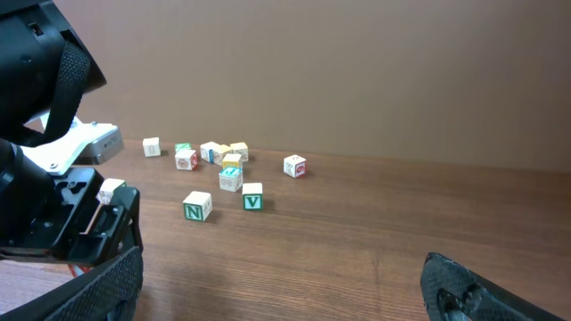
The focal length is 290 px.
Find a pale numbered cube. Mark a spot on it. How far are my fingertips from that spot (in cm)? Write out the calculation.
Where the fingertips would meet: at (282, 266), depth ≈ 9.5 cm
Pale numbered cube: at (230, 176), depth ≈ 47.9 cm
Ahead = object depth - fingertip depth = 47.9 - 9.5 = 38.4 cm
Right of the fingertips ≈ -8.6 cm
Down from the fingertips ≈ -0.6 cm
Distance = √(ahead² + right² + down²) = √(38.4² + (-8.6)² + (-0.6)²) = 39.4 cm
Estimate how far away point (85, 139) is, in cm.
24.2
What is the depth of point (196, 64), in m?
0.60
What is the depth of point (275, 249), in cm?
36.6
